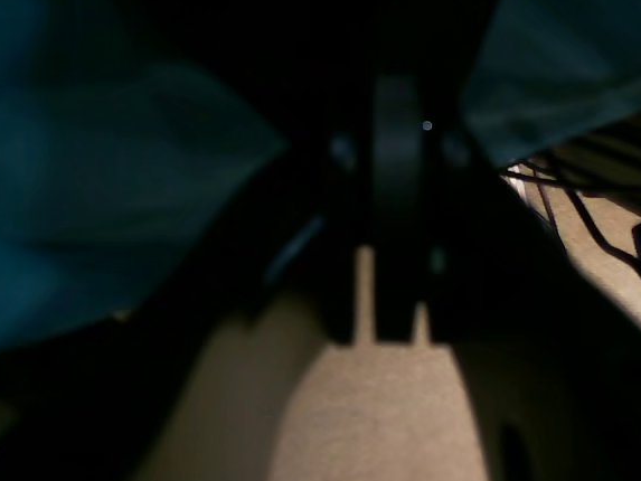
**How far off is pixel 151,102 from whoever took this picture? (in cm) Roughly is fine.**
18 centimeters

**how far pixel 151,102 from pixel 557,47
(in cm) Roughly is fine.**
12 centimeters

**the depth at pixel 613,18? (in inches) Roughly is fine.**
7 inches

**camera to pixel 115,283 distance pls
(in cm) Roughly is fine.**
19 centimeters

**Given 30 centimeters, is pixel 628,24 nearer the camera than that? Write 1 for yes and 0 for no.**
1

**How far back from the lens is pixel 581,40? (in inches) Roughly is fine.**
7 inches

